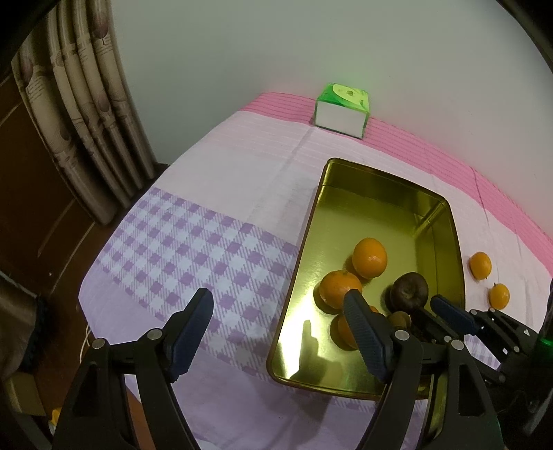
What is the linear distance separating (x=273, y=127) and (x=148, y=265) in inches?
11.93

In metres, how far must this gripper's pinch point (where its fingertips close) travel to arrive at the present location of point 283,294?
0.068

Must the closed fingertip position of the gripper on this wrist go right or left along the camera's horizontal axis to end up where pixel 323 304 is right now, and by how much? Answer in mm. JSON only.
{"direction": "right", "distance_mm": 44}

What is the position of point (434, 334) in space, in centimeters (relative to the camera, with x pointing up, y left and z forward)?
(-7.8, -12.2, 11.8)

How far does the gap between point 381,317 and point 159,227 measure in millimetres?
244

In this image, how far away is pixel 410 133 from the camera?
0.380 m

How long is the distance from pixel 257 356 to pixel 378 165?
321 mm

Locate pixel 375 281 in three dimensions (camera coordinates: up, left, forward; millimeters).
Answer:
(-49, -103, 202)

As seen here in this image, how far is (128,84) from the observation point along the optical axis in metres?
0.551

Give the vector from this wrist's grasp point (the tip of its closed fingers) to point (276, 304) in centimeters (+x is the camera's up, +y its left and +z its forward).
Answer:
(-3.0, 0.0, 5.9)

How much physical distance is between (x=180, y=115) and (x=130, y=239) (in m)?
0.619

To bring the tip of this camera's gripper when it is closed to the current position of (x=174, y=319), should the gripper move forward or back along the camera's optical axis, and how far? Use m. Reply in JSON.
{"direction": "back", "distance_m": 0.051}

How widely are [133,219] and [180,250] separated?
9.3 centimetres

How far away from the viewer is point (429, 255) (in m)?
0.219

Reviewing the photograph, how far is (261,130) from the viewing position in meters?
0.343

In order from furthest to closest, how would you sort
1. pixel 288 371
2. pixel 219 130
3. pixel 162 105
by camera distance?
1. pixel 162 105
2. pixel 219 130
3. pixel 288 371

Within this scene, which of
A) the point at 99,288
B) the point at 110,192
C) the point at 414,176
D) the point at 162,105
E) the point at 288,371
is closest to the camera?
the point at 288,371

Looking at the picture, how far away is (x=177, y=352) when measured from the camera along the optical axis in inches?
2.52

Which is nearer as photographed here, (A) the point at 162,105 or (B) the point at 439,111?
(B) the point at 439,111

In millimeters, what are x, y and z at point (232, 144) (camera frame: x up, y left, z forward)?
(147, 72, 319)

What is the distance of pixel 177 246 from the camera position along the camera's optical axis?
217mm

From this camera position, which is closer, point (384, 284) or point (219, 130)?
point (384, 284)

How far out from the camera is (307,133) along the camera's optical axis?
1.121 feet

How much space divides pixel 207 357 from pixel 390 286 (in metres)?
0.196

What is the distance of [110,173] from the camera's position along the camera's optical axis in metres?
0.694

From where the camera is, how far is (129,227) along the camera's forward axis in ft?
0.747
